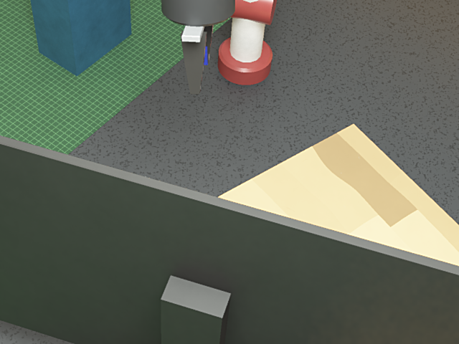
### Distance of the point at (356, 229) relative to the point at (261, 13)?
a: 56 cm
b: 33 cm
b

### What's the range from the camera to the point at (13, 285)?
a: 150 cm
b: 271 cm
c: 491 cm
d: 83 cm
d

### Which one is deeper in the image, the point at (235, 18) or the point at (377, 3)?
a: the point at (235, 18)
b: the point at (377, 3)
b

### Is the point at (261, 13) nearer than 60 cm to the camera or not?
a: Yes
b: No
b

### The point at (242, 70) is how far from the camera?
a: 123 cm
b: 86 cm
a

